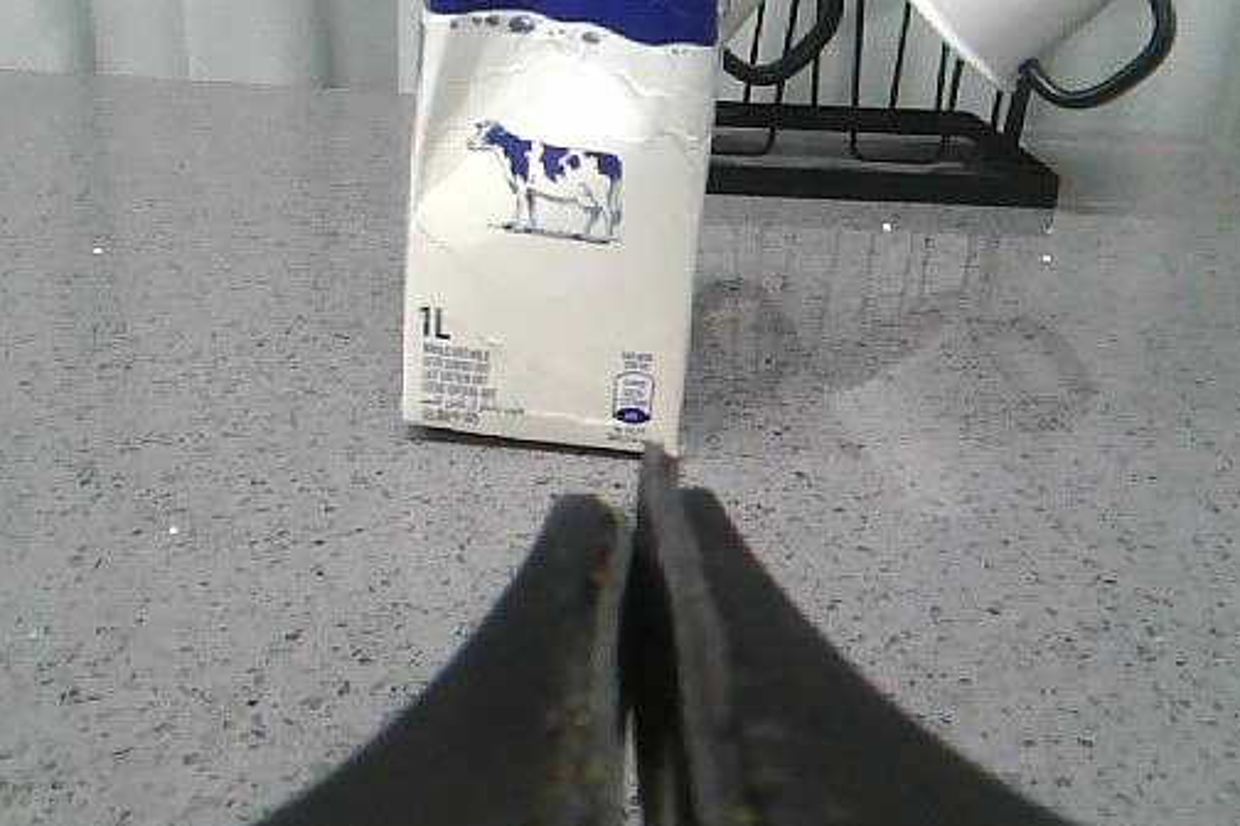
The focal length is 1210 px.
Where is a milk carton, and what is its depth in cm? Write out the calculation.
Location: (562, 141)
Endpoints: (419, 87), (711, 107)
Span in the image = sqrt((711 - 419)^2 + (107 - 87)^2) = 293 px
Actual span ≈ 7.0 cm
Distance from the camera = focal length * actual span / span in the image = 1210 * 7.0 / 293 = 28.9 cm
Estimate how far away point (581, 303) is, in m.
0.30
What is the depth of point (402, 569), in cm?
27.2
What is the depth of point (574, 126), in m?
0.29
